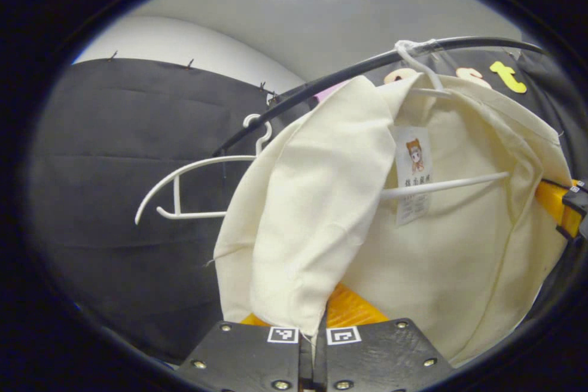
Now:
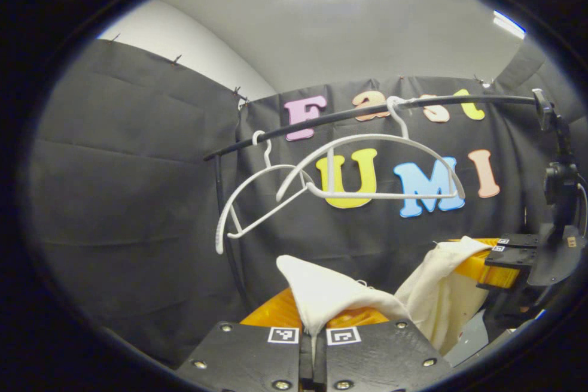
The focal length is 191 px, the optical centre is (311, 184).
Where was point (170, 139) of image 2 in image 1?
[194, 140]
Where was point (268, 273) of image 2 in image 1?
hidden
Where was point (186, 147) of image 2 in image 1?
[212, 146]
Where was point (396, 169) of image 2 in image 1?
hidden
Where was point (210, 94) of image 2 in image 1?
[233, 93]
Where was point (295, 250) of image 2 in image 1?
hidden
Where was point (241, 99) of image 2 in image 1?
[268, 93]
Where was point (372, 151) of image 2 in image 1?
hidden
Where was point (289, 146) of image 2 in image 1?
hidden
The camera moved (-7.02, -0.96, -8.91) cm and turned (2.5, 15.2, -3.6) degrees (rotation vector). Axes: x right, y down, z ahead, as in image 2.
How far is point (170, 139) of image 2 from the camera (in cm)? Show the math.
In image 1: (194, 140)
Lens distortion: too large to triangulate
Estimated depth ~ 71.2 cm
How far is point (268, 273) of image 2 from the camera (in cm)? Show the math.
In image 1: hidden, so can't triangulate
Estimated depth ~ 76.1 cm
